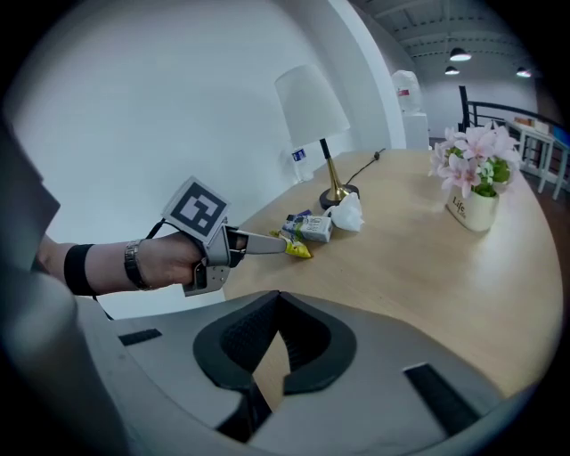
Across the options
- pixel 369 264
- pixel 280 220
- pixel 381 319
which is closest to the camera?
pixel 381 319

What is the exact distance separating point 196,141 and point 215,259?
0.540 m

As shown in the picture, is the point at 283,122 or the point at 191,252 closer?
the point at 191,252

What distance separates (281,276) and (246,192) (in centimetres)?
43.8

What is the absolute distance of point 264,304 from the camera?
0.085 m

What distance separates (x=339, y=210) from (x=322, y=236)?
0.074 meters

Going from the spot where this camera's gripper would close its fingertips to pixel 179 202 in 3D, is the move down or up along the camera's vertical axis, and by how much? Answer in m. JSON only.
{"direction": "up", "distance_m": 0.081}

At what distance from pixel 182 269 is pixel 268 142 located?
2.068 ft

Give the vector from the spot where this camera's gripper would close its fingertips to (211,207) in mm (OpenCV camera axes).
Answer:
(-83, -77, 50)

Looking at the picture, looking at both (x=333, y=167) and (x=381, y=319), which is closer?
(x=381, y=319)

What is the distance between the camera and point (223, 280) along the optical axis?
0.188m

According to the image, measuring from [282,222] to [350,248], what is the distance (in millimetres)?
259

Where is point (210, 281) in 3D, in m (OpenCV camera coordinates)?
(-0.105, 0.080, 0.174)

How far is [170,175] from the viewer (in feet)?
1.378

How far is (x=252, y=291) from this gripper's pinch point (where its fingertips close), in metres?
0.226

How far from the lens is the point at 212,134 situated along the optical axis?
455 millimetres

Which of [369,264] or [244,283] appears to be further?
[244,283]

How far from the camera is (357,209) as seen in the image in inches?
11.18

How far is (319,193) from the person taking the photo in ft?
1.697

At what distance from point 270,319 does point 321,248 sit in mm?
243

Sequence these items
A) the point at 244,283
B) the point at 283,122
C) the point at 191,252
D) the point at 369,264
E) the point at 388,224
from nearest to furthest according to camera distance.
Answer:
1. the point at 191,252
2. the point at 369,264
3. the point at 388,224
4. the point at 244,283
5. the point at 283,122

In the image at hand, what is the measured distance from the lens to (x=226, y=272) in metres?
0.190

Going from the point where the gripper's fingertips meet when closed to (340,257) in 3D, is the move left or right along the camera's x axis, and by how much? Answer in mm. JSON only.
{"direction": "right", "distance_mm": 127}

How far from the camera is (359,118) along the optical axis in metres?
0.779

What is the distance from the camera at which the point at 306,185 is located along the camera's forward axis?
63.3 cm

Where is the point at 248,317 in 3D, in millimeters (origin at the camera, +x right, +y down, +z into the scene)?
(-20, 54, 69)

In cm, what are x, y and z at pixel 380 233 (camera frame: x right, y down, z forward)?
(21.5, 1.5, 26.0)
